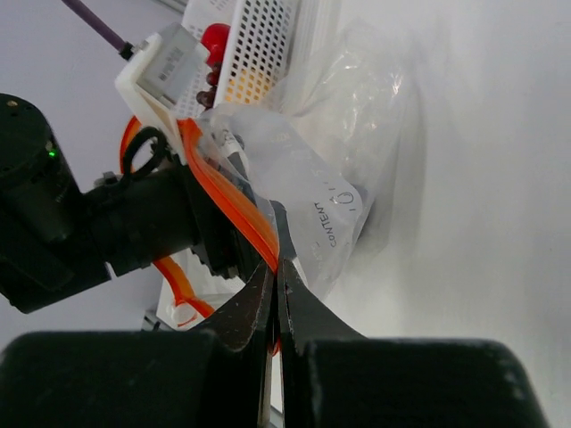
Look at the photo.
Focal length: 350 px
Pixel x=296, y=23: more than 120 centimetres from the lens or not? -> No.
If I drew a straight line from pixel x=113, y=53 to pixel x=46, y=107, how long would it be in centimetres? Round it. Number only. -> 19
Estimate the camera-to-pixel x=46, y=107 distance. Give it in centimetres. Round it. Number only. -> 68
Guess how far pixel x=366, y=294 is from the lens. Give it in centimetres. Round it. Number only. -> 30
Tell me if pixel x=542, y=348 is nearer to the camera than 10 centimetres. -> No.
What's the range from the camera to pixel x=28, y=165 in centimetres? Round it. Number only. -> 14
